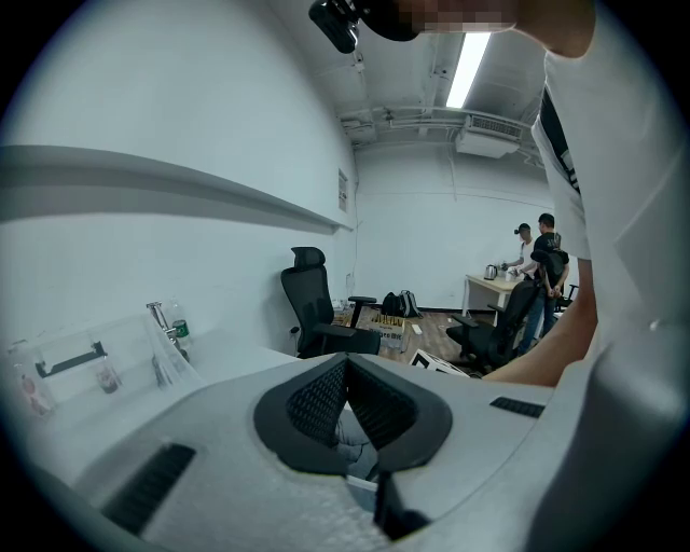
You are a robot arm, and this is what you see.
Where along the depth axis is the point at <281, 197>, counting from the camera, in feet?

3.1

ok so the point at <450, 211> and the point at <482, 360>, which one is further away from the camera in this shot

point at <450, 211>

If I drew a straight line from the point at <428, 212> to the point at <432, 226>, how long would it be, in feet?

0.8

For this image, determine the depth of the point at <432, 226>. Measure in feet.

7.8

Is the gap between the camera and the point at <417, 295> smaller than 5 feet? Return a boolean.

false

